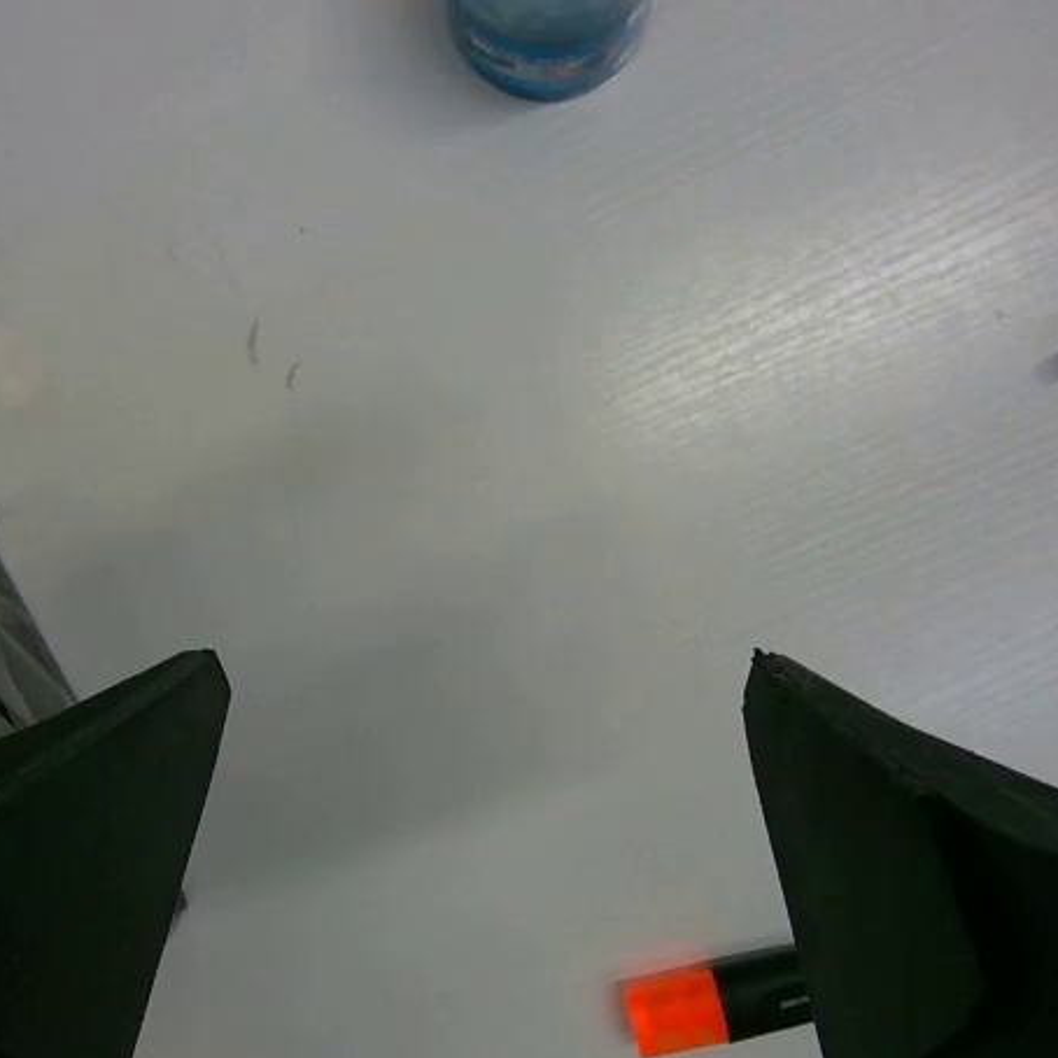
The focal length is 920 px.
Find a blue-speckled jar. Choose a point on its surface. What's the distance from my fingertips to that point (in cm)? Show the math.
Where the fingertips would meet: pixel (475, 674), depth ≈ 14.9 cm
Blue-speckled jar: pixel (541, 47), depth ≈ 25.0 cm
Ahead = object depth − fingertip depth = 25.0 − 14.9 = 10.1 cm
Right of the fingertips ≈ 1.4 cm
Down from the fingertips ≈ -16.0 cm
Straight-line distance = √(ahead² + right² + down²) = √(10.1² + 1.4² + (-16.0)²) = 19.0 cm
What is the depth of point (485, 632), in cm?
31.2
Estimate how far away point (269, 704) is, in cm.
31.8
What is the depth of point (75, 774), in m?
0.101
